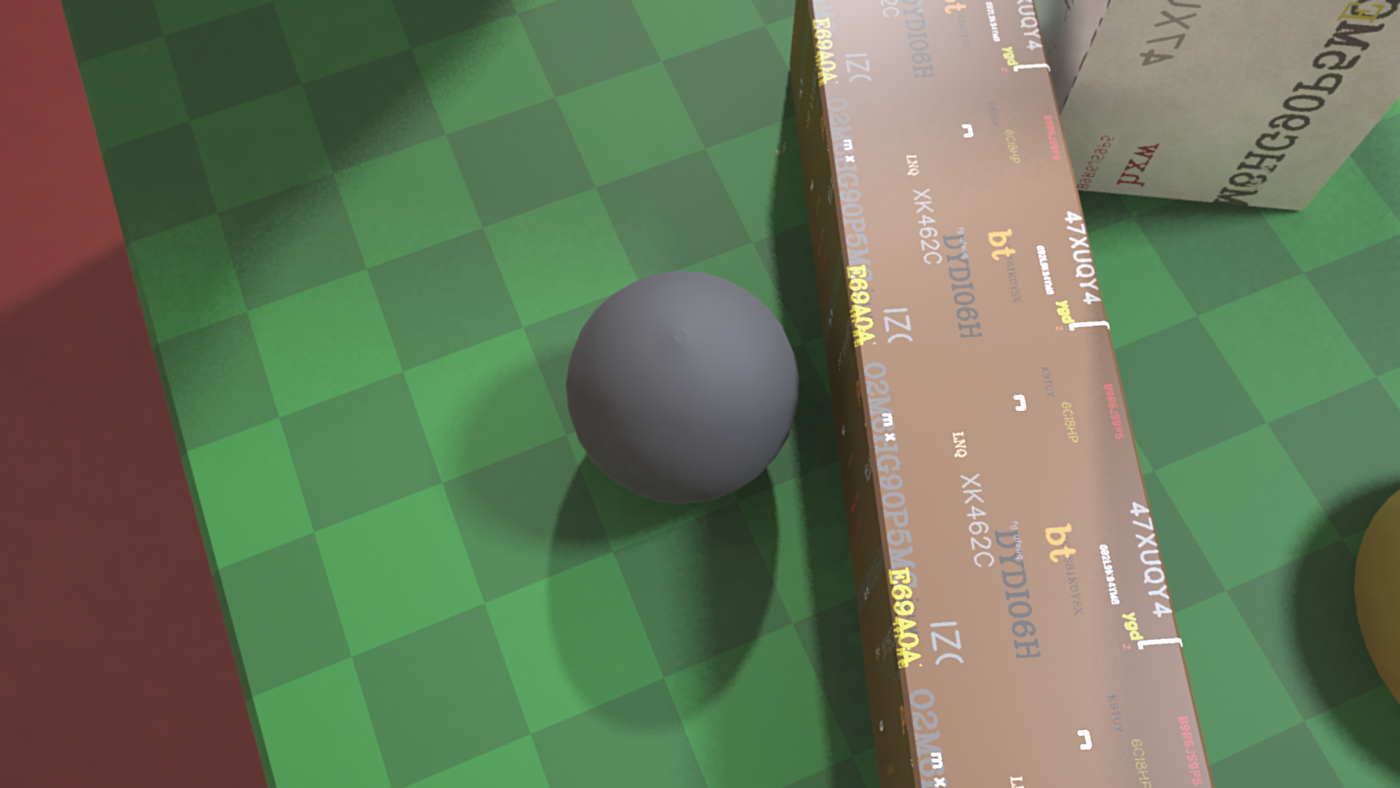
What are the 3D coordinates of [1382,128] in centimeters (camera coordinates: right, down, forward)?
(15.3, -5.9, 27.0)

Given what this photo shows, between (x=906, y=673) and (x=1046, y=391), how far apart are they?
0.05m

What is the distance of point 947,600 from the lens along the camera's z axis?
0.622 ft

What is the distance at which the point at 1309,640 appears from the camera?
0.23 metres

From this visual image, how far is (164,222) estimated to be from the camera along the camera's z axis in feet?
0.86

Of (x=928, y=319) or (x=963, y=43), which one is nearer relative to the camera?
(x=928, y=319)

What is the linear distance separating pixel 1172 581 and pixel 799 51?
0.431 feet

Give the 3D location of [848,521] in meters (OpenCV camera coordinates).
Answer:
(0.028, 0.024, 0.231)

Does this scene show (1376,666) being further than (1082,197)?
No

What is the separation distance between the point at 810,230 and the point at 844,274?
0.153 ft

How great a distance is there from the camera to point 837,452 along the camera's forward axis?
0.24 metres

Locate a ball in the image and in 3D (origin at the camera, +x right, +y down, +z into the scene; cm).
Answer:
[682,387], at (-0.3, -0.1, 20.1)

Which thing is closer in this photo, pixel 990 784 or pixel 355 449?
pixel 990 784

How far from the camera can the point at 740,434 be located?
0.675 feet

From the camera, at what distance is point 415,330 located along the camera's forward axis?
0.25 metres

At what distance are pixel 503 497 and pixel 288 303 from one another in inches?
2.54

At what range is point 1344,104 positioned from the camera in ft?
0.75

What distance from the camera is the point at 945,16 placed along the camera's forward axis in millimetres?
235
